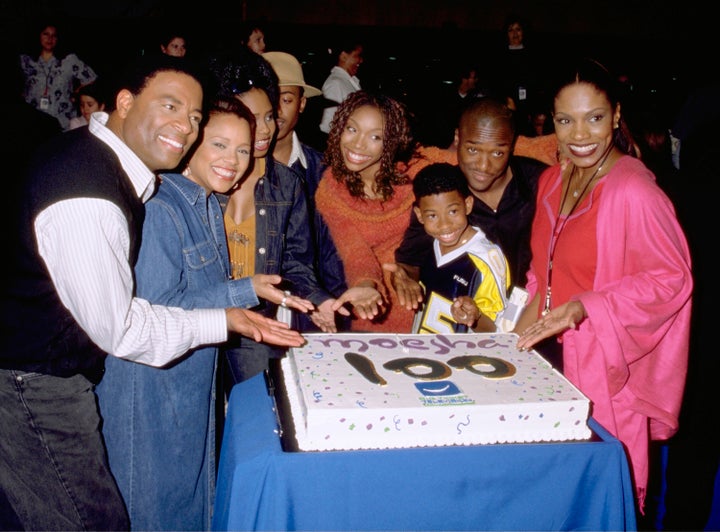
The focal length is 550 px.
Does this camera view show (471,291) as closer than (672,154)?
Yes

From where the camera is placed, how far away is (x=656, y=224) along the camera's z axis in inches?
71.8

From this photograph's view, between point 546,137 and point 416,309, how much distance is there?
4.37 ft

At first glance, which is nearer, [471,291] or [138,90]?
[138,90]

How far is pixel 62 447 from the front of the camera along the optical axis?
1.63 m

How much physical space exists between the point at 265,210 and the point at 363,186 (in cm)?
54

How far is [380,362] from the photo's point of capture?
1.73 metres

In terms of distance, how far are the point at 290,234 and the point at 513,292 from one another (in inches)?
41.1

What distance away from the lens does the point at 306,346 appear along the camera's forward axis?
1.84 meters

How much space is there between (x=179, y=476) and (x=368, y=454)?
2.81 feet

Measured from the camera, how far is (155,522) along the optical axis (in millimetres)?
1893

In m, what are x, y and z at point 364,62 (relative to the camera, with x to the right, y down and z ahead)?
(0.06, -2.88, 7.84)

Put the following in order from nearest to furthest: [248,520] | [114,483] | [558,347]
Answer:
[248,520] → [114,483] → [558,347]

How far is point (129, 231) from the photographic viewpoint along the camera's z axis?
1594 mm

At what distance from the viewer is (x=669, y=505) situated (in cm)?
243

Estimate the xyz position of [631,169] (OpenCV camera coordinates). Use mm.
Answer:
(955, -340, 1949)

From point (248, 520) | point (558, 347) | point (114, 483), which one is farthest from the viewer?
point (558, 347)

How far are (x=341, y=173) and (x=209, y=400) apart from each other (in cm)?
130

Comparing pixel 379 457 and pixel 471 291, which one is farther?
pixel 471 291

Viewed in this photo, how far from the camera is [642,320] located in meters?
1.84

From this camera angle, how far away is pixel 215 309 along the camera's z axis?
179cm

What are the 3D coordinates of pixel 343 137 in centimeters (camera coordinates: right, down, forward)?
(-8, -64, 275)

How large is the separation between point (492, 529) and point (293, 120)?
2.26 meters
